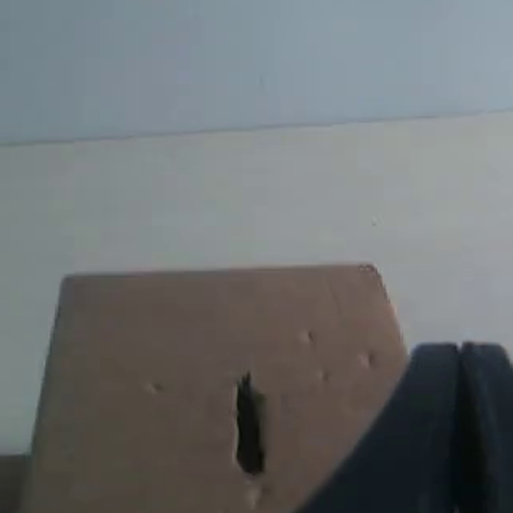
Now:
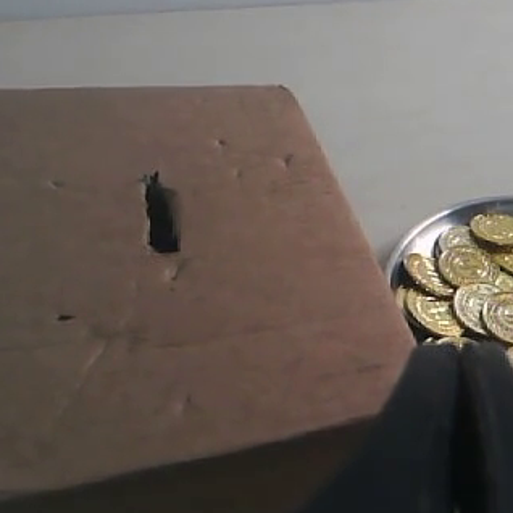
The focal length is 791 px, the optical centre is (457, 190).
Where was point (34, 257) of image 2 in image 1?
[134, 476]
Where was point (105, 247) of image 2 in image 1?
[198, 465]
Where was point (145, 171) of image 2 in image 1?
[238, 373]
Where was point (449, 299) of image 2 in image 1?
out of view
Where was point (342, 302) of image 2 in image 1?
out of view
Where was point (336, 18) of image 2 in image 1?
[423, 137]
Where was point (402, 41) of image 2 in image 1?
[485, 163]
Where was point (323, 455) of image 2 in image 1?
out of view
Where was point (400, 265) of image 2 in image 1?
hidden
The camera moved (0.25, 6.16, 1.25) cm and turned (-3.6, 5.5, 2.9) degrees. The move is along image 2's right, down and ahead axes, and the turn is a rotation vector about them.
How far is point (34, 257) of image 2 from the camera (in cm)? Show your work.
Same point in image 1: (134, 476)
Lens distortion: too large to triangulate
Estimated depth ≈ 24.0 cm
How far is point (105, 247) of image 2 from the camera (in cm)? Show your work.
Same point in image 1: (198, 465)
Lens distortion: small
Corrected for the turn = (198, 465) rotated by (3.6, -5.5, -2.9) degrees = (131, 434)
Disparity in y = 434 − 247 = 187 px
Pixels from centre = 434 − 190 = 244 px
Depth = (focal length × move down − pixels from centre × move ahead) ÷ disparity = (791 × 6.16 − 244 × 1.25) ÷ 187 = (4872.56 − 305) ÷ 187 = 4567.56 ÷ 187 = 24.4 cm
